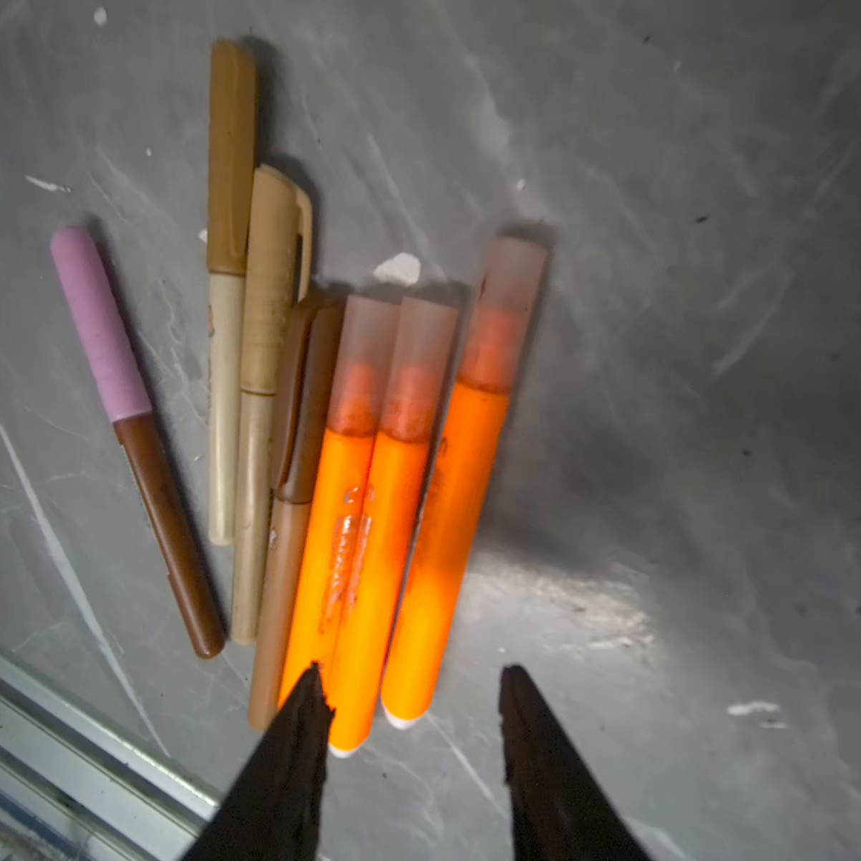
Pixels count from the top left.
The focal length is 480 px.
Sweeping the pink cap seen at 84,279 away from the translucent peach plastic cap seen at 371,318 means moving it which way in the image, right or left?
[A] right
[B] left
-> [B] left
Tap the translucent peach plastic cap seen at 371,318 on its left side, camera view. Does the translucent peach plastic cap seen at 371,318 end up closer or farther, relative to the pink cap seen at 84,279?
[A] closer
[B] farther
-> [B] farther
